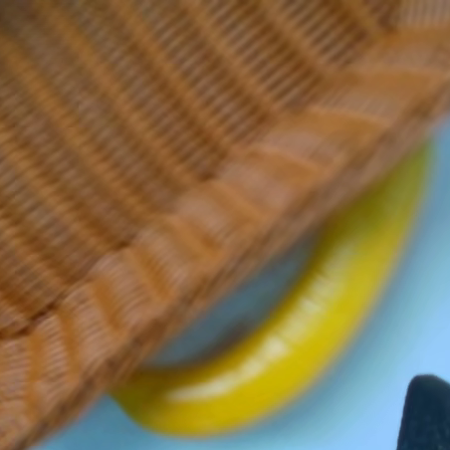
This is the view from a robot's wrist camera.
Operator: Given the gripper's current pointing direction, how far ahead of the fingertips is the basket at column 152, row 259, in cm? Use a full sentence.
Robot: The forward offset of the basket at column 152, row 259 from the gripper's fingertips along the approach axis is 12.1 centimeters.
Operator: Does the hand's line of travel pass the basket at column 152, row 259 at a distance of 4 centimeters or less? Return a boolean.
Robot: True
